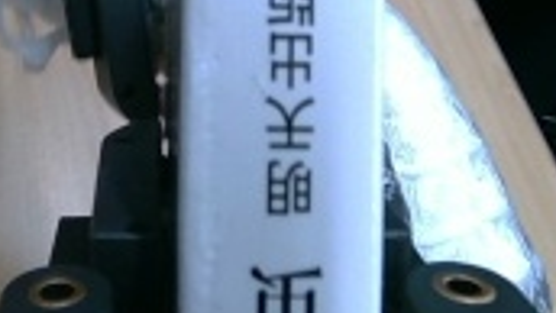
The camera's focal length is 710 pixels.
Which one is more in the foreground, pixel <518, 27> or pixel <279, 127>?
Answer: pixel <279, 127>
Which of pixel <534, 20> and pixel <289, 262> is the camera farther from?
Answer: pixel <534, 20>
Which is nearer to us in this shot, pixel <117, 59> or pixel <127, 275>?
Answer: pixel <127, 275>
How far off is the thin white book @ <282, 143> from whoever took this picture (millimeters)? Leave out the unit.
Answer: 64
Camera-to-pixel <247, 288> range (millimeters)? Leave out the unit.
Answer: 65
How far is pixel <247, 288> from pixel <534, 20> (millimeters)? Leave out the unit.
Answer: 1570
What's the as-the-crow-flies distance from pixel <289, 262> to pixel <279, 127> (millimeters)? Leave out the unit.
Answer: 12
